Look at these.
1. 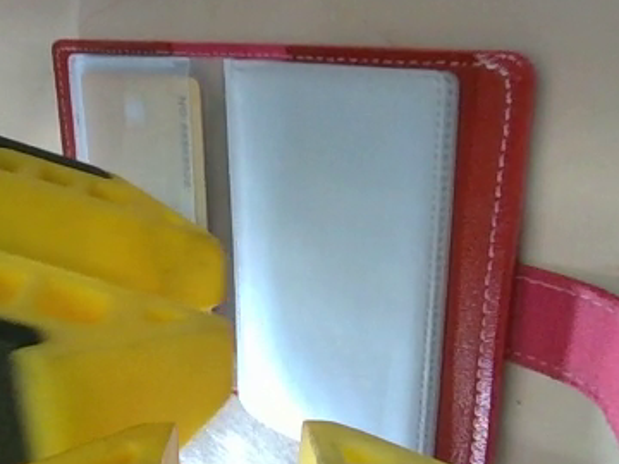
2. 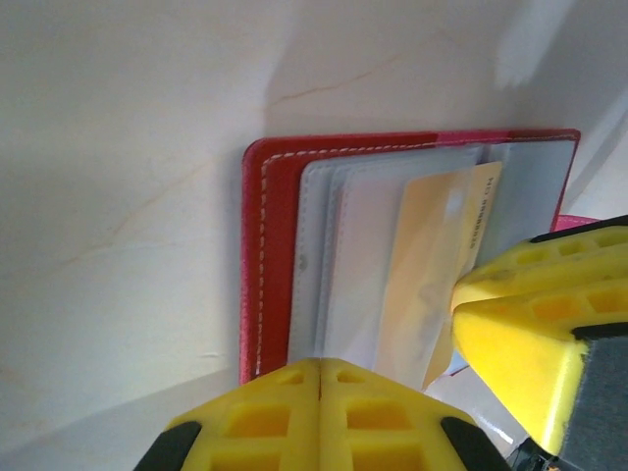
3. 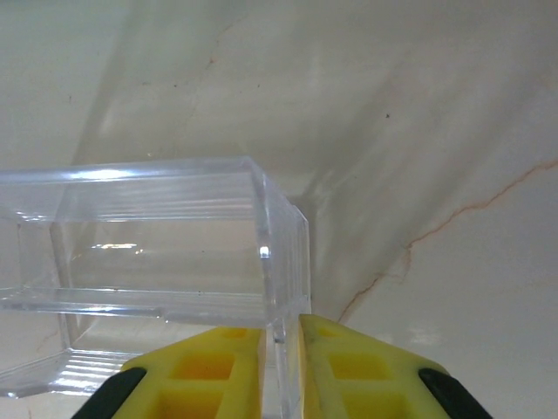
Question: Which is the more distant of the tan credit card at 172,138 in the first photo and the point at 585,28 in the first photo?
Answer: Farther: the tan credit card at 172,138 in the first photo

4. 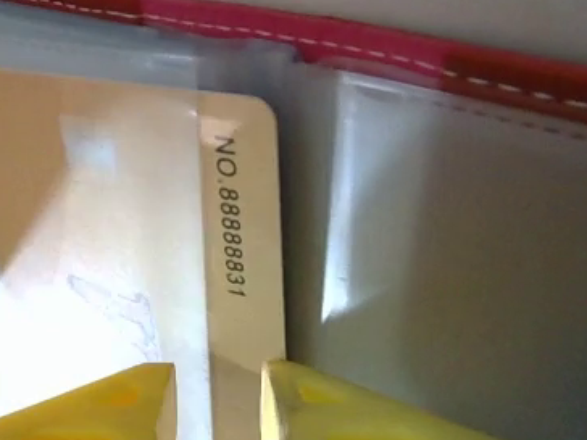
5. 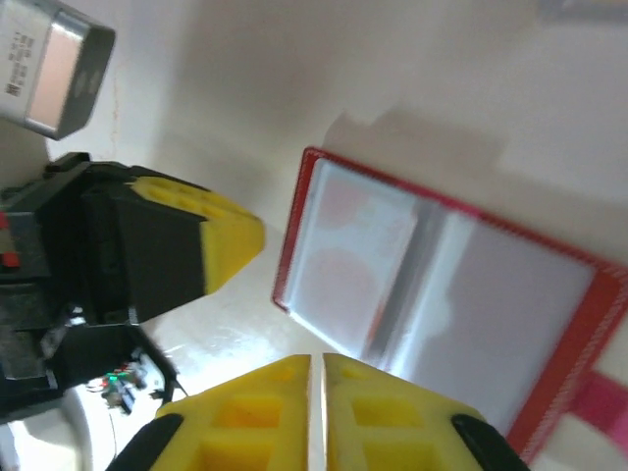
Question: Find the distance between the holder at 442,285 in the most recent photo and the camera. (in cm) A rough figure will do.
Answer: About 17cm.

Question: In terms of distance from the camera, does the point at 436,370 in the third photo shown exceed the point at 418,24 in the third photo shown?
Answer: Nope.

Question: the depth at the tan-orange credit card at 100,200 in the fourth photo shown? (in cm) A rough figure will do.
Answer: 9cm.

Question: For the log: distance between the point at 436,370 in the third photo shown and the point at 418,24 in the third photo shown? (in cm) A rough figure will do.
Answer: Looks like 9cm.

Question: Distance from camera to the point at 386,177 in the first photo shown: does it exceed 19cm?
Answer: Nope.

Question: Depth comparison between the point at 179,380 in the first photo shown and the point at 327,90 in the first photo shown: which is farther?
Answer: That would be the point at 327,90 in the first photo shown.

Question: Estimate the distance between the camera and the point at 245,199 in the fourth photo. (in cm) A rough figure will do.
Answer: It's about 8cm away.

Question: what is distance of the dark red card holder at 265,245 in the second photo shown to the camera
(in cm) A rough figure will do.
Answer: About 8cm.

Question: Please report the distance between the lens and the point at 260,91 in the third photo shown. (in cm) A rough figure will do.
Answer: It's about 11cm away.

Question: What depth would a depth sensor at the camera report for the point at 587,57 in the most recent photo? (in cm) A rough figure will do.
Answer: Depth: 13cm.

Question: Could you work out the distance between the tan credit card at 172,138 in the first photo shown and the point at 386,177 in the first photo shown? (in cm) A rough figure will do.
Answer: roughly 7cm

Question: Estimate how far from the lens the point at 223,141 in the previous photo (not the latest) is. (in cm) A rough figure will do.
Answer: Its depth is about 8cm.

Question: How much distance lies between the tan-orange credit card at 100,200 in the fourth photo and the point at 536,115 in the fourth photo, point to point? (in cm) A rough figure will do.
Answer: Straight line: 6cm.

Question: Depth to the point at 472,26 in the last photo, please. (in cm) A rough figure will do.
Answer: 15cm from the camera.

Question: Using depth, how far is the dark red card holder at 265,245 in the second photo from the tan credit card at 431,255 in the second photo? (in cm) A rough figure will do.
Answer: approx 6cm

